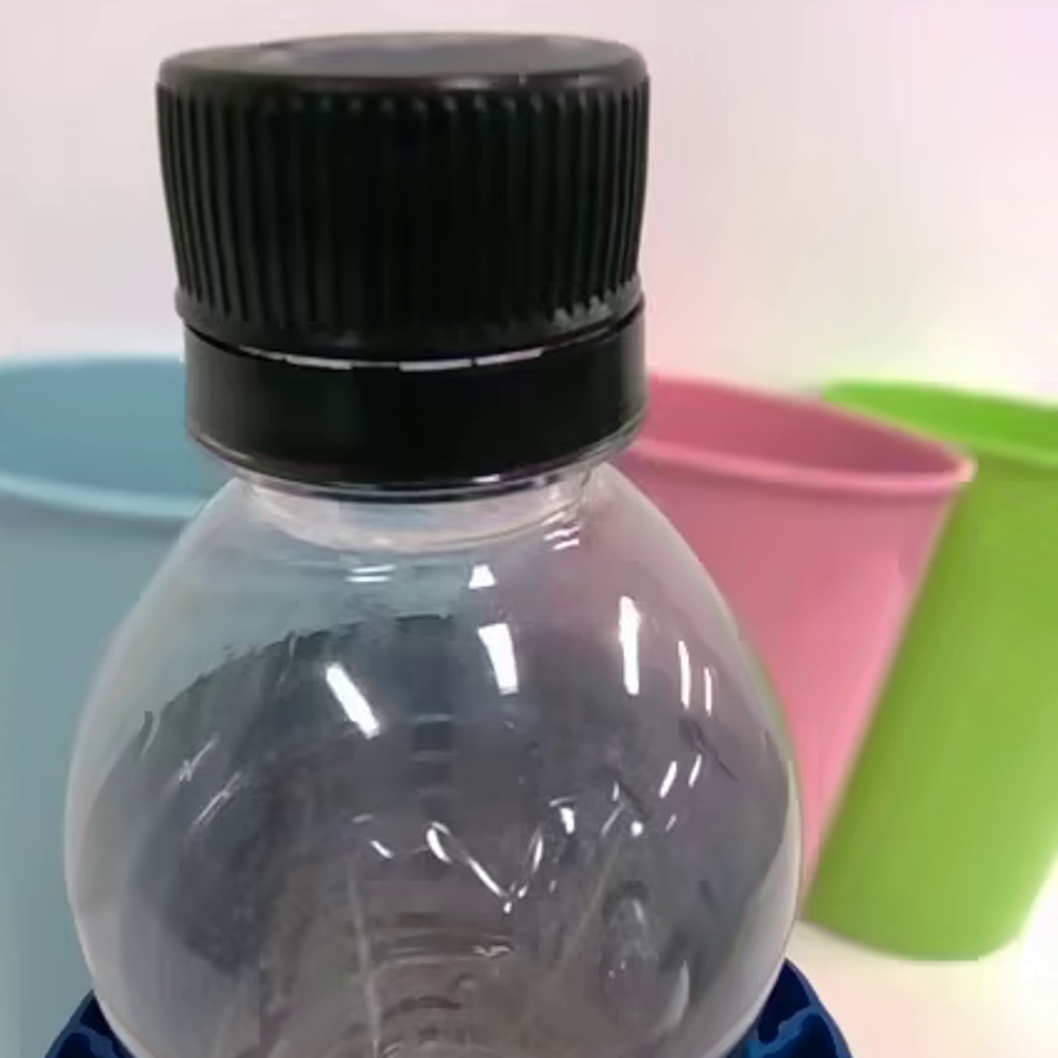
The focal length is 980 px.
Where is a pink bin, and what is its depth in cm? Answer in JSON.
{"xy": [822, 545], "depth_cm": 27.0}
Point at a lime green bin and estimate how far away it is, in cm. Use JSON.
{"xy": [951, 817], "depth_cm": 40.4}
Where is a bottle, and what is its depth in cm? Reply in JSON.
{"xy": [435, 877], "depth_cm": 8.4}
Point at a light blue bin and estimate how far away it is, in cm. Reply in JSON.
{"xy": [23, 522], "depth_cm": 18.9}
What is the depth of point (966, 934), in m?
0.435
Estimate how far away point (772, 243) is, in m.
0.409
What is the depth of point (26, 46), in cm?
26.7
